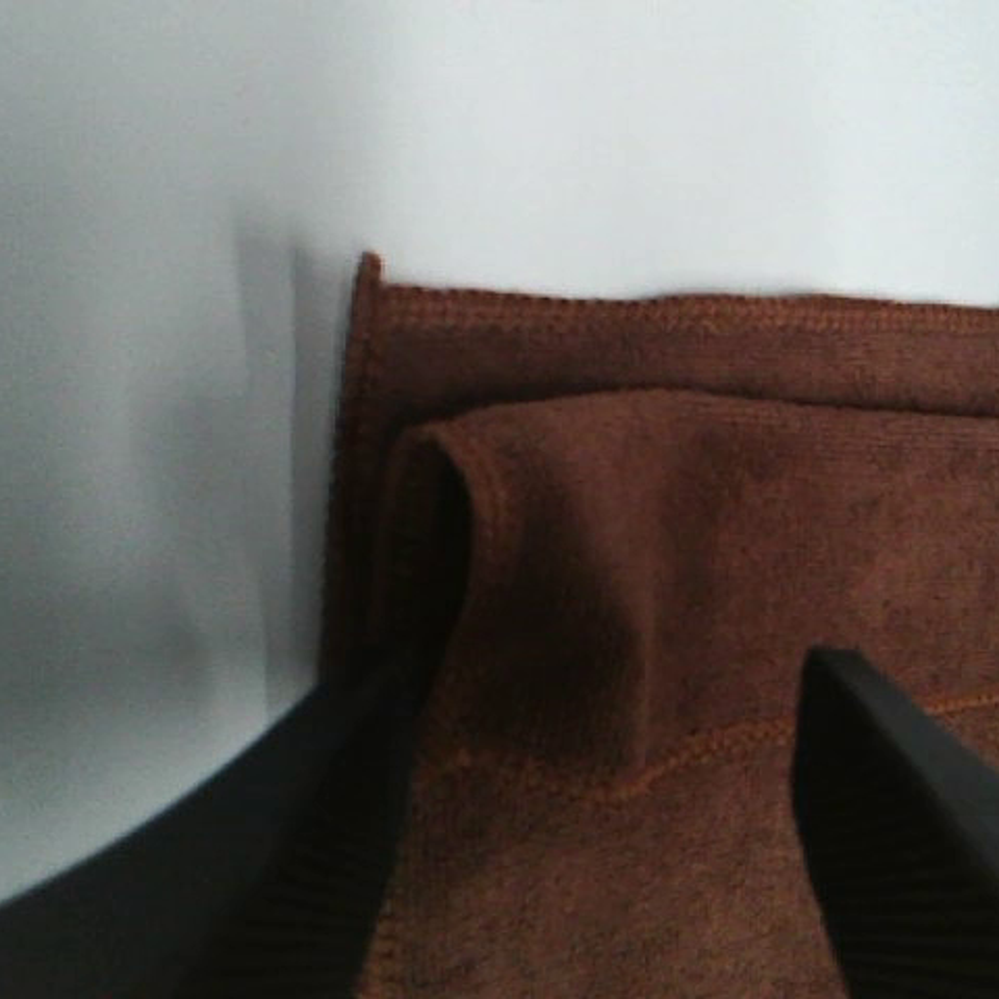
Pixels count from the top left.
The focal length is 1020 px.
- How much more must the gripper move forward for its fingers to be level with the towel at [779, 542] (meters)? Tell me briefly.
- 0.055m along the approach axis.
- How far do the fingertips need to slide left or right to match up with the towel at [779, 542] (meters)? Answer in a sentence.
- It comes to 0.030m right.
